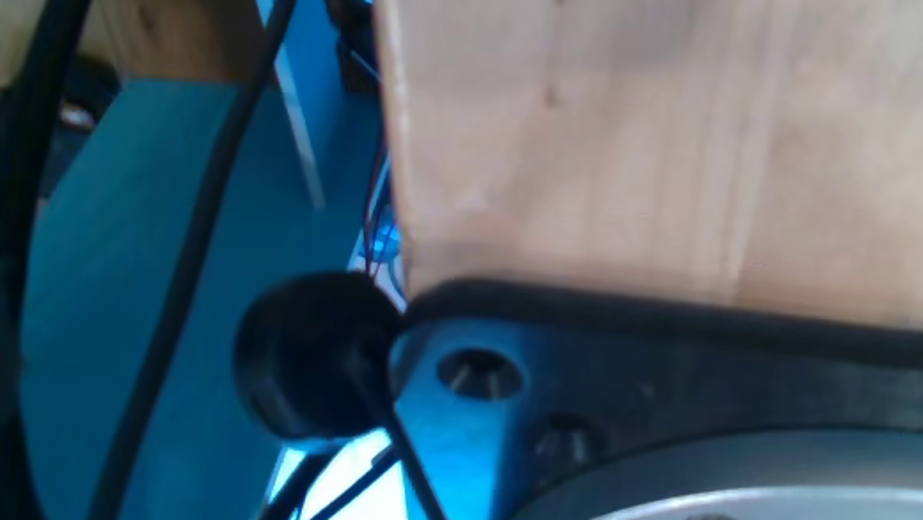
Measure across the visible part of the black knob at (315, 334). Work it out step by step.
Physical size ~ 2.5 cm
Edges: (315, 272), (315, 439)
Apparent size = 439 - 272 = 167 px
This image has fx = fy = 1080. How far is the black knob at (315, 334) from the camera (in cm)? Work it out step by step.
Depth = focal length * physical size / apparent size = 1080 * 2.5 / 167 = 16.2 cm
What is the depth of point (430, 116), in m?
0.127
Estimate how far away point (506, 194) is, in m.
0.134
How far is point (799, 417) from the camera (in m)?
0.142
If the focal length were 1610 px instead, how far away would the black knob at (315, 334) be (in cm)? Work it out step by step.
Depth = focal length * physical size / apparent size = 1610 * 2.5 / 167 = 24.1 cm
